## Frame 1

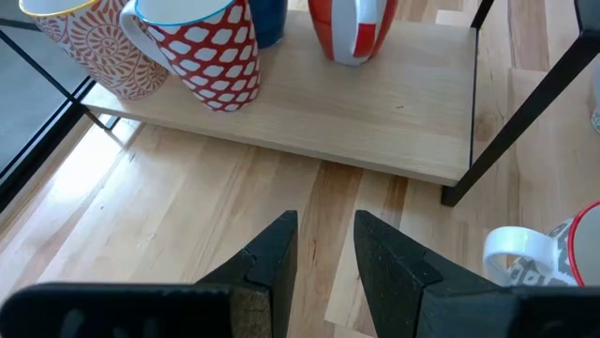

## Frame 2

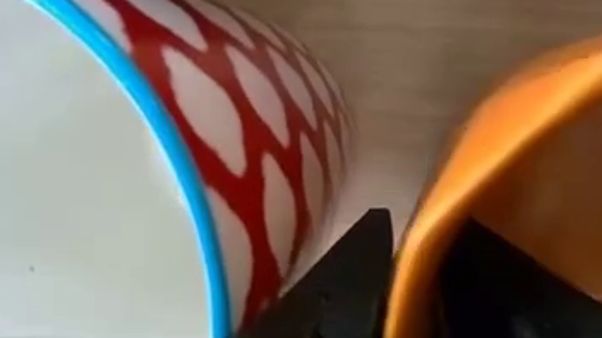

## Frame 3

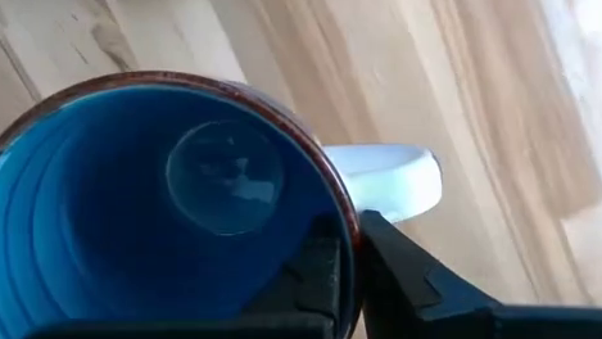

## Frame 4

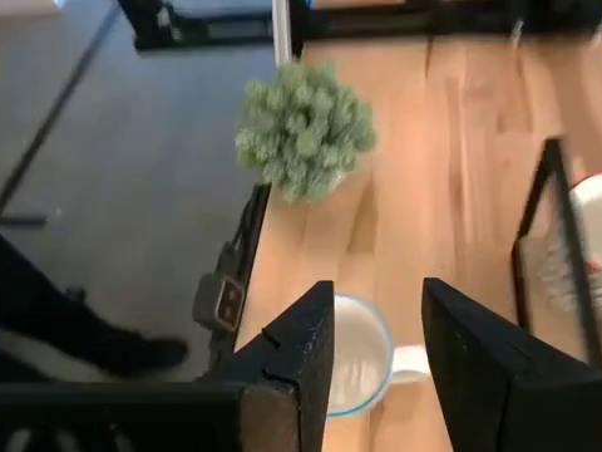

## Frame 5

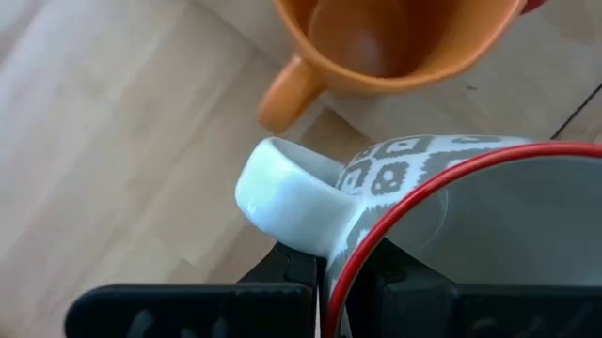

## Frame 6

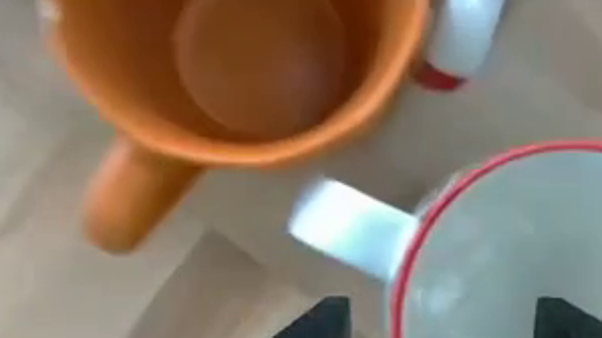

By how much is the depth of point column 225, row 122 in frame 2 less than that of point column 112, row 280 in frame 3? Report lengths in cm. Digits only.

4.2

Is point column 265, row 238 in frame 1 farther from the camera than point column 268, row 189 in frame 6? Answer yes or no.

No

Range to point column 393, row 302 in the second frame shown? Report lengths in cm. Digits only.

7.1

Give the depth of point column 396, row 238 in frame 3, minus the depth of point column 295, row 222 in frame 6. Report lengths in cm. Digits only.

-7.4

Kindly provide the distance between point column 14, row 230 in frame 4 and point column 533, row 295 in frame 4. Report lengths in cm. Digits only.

199.2

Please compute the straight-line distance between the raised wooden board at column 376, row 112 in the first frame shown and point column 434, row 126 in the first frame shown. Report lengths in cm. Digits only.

5.4

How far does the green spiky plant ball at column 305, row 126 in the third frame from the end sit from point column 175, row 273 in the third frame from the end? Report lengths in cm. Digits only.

124.4

